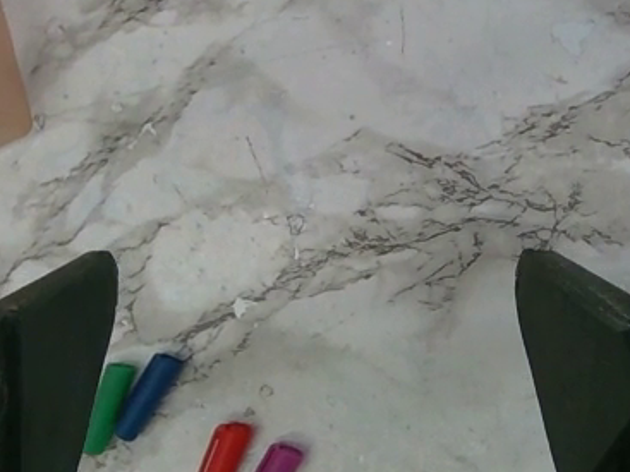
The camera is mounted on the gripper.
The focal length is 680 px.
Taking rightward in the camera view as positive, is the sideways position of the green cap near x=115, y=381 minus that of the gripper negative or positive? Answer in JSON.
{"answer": "negative"}

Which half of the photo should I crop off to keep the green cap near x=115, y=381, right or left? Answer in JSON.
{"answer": "right"}

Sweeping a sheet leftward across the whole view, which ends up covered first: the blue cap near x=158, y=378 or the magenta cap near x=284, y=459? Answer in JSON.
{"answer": "the magenta cap"}

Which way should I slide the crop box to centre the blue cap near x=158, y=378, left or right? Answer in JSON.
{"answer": "left"}

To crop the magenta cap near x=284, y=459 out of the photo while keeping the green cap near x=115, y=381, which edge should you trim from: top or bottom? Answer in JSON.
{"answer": "bottom"}

